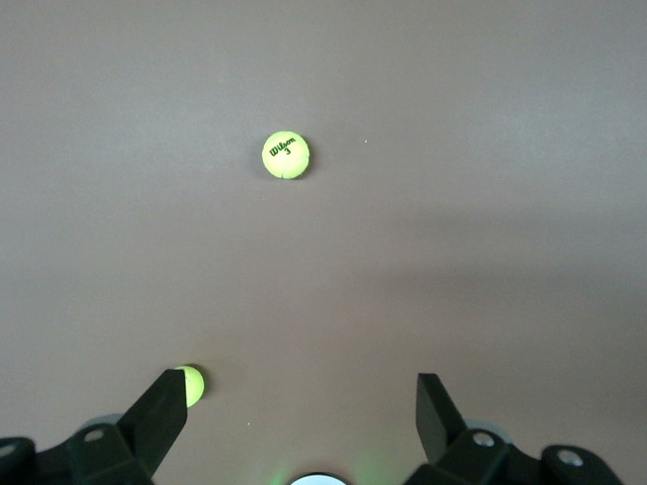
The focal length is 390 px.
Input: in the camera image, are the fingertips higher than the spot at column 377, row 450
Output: yes
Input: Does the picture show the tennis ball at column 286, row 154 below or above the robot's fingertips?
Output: above
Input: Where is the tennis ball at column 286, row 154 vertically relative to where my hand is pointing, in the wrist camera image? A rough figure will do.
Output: up: 0.16 m
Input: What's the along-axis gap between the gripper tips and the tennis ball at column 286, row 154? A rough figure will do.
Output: 0.40 m
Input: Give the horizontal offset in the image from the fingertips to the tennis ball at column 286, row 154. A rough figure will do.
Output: left: 0.05 m
